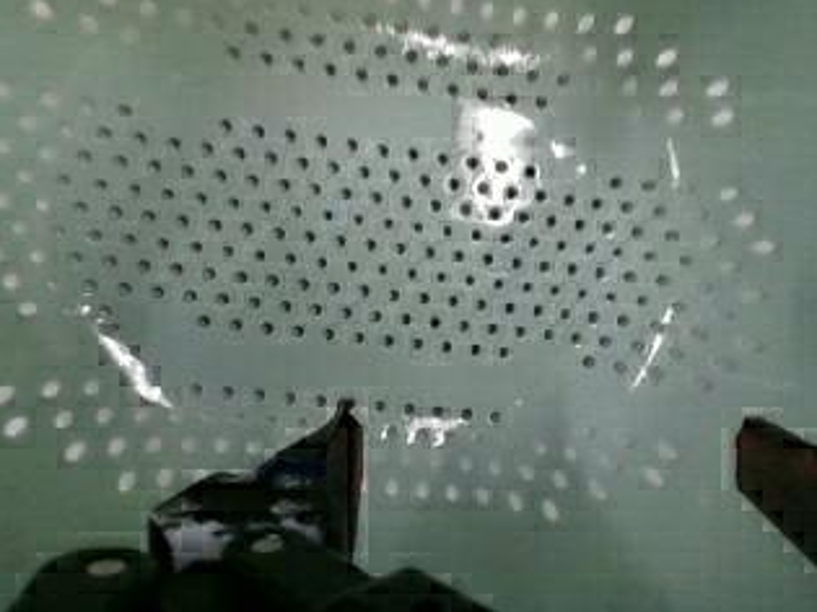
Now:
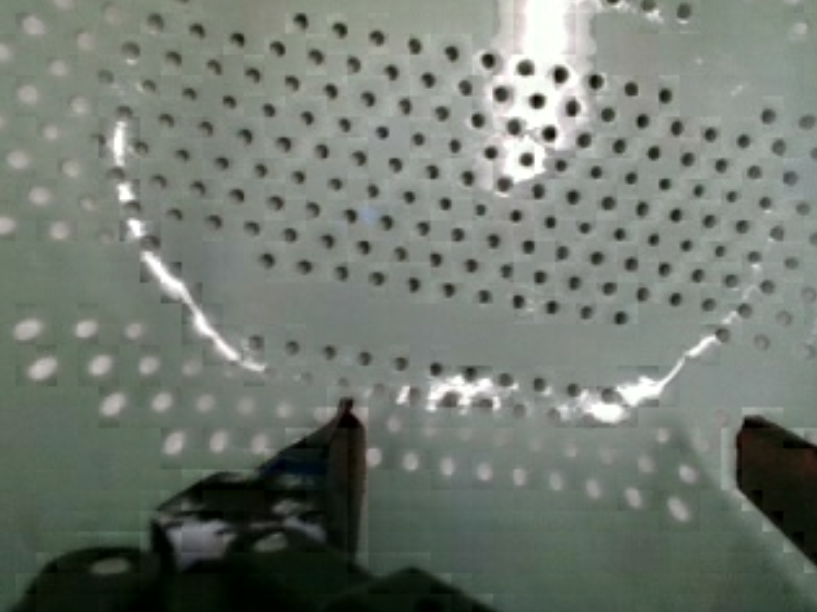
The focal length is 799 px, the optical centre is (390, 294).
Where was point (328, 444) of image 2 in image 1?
on the gripper
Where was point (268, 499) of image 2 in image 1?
on the gripper
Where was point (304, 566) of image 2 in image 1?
on the gripper
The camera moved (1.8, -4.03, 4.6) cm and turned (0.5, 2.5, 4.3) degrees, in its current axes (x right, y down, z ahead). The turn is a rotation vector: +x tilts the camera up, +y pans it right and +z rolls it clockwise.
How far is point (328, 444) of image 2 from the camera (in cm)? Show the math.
Same point in image 1: it moves with the camera, so can't triangulate
Estimated depth ≈ 14.1 cm
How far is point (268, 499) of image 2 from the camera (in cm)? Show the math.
Same point in image 1: it moves with the camera, so can't triangulate
Estimated depth ≈ 11.7 cm
